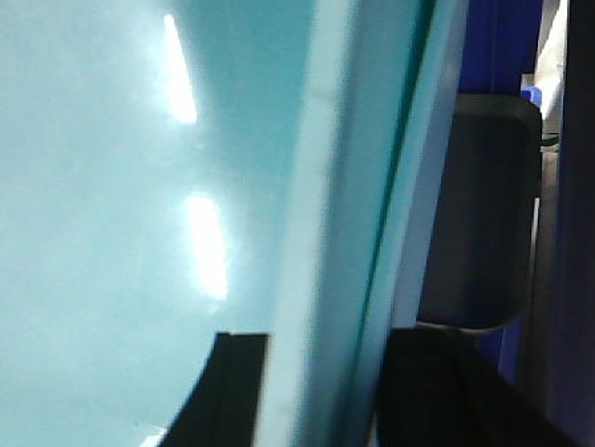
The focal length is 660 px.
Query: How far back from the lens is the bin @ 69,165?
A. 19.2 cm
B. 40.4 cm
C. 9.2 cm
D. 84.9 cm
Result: A
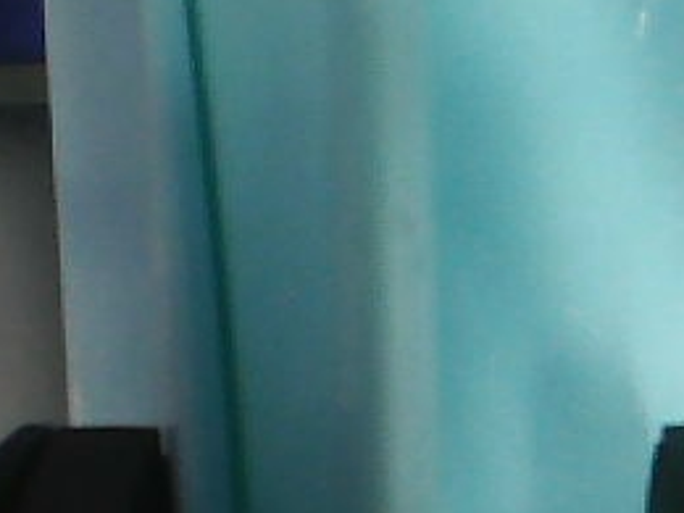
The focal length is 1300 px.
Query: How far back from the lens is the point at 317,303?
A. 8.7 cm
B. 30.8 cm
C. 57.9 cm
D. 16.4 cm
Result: A
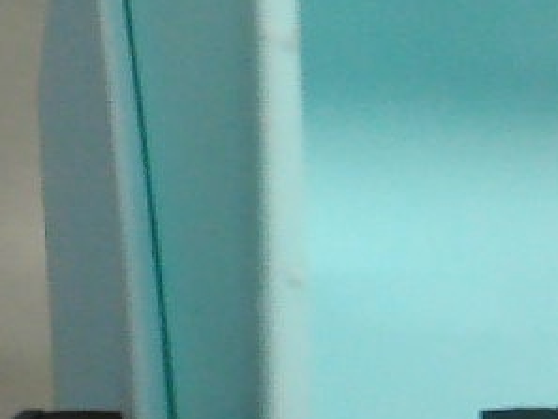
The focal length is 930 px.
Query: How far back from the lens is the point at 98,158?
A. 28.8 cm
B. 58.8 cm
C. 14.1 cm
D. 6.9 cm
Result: C
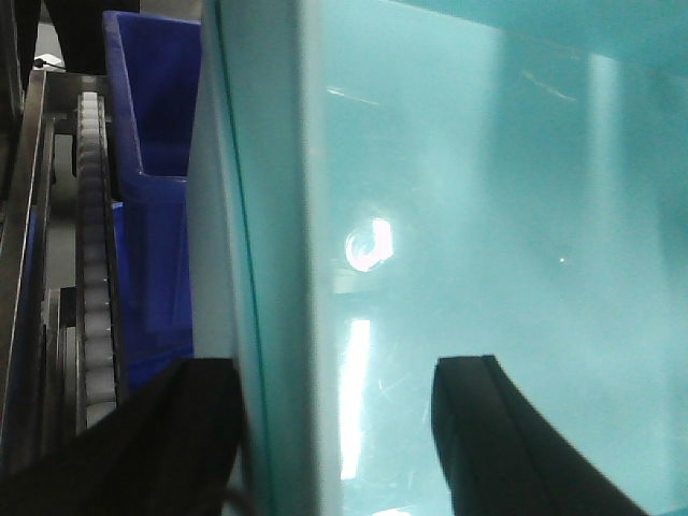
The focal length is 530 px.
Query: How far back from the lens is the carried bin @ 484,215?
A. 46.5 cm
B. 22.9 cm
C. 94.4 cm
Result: B
